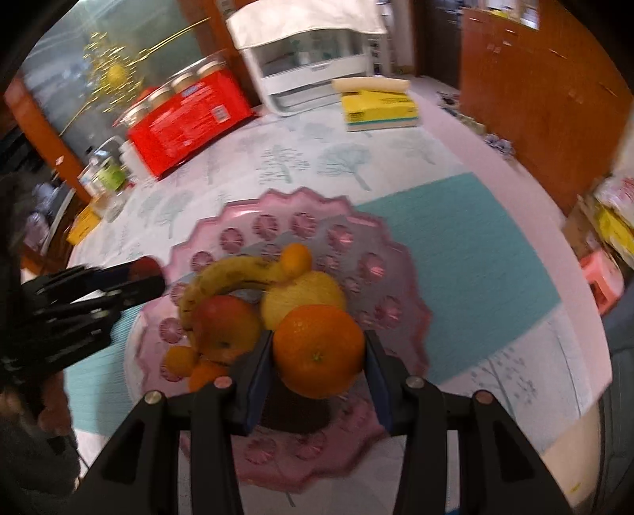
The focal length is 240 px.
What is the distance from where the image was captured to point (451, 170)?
300 millimetres

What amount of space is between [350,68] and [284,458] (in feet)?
2.058

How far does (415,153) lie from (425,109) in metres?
0.181

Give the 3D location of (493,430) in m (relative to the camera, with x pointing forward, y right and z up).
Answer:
(0.048, 0.055, -0.050)

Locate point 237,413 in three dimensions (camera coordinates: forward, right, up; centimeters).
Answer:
(6.5, -2.6, -4.5)

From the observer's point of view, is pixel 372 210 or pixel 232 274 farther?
pixel 372 210

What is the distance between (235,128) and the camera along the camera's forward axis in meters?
0.495

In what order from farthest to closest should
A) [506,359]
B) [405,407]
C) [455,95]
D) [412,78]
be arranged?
[412,78]
[455,95]
[506,359]
[405,407]

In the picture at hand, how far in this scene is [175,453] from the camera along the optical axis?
0.052 meters

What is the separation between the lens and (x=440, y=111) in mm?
382

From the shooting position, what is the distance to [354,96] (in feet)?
1.156

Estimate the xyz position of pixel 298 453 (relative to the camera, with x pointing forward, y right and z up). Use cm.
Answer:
(14.5, -1.4, -13.6)

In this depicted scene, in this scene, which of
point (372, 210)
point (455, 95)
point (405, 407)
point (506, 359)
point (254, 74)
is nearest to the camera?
point (405, 407)

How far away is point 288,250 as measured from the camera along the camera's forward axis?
0.755ft

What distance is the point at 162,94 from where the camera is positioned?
356 millimetres

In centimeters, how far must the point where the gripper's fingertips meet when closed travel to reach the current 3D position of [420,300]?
8.2

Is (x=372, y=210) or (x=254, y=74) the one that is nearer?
(x=372, y=210)

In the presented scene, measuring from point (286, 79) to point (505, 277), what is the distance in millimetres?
506

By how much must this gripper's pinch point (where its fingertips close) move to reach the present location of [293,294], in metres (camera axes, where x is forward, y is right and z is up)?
(0.052, -0.019, 0.020)

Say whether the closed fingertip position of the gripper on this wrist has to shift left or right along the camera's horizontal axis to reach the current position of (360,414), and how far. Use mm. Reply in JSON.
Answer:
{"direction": "right", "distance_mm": 30}

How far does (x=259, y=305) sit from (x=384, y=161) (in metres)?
0.273

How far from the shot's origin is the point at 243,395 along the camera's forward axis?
0.236 ft

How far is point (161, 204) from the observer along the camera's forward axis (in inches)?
16.56

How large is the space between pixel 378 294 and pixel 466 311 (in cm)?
10.4

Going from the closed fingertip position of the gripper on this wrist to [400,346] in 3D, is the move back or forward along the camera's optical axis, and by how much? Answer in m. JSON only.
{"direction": "forward", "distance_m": 0.034}

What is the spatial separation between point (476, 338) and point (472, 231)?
130 mm

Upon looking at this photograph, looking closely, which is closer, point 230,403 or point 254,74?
point 230,403
